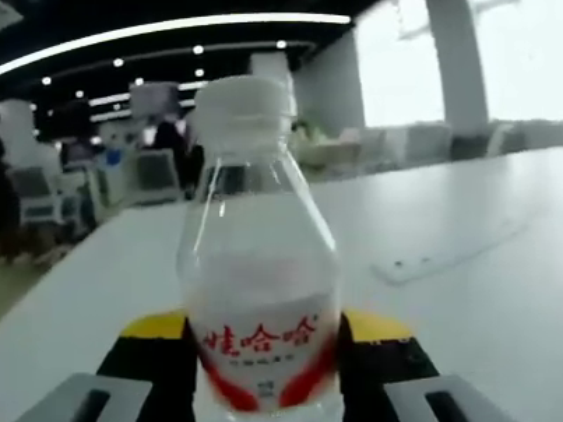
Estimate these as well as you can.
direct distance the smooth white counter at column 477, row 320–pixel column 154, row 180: 223.9 cm.
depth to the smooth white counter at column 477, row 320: 19.6 cm.
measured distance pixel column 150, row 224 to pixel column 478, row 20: 306.2 cm.
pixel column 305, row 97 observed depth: 601.8 cm.
